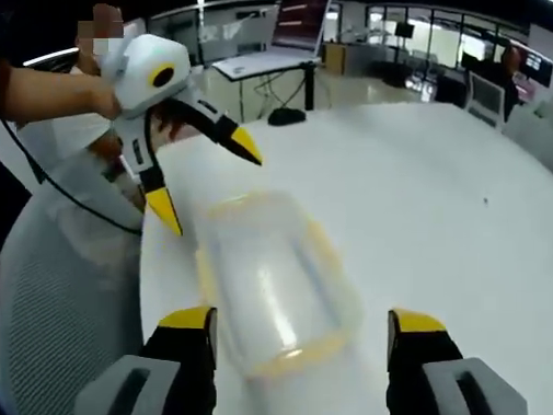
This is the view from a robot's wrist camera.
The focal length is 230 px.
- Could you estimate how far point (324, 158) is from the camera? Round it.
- 43 cm
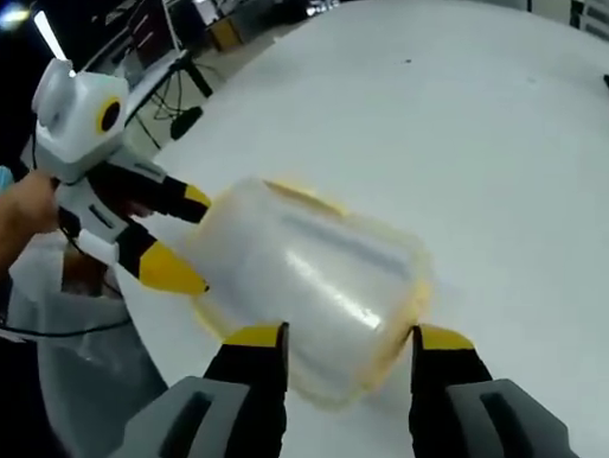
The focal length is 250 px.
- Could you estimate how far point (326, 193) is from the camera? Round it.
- 26 cm
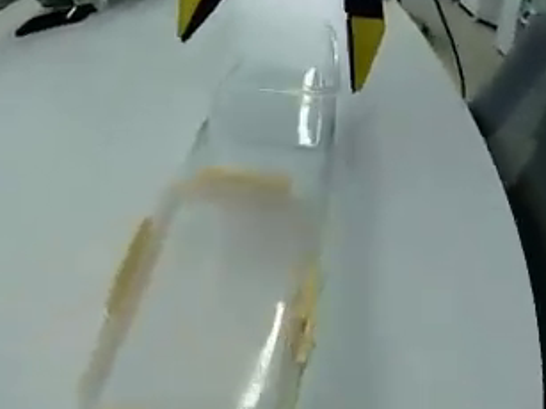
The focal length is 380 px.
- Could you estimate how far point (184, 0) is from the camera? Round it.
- 21 cm
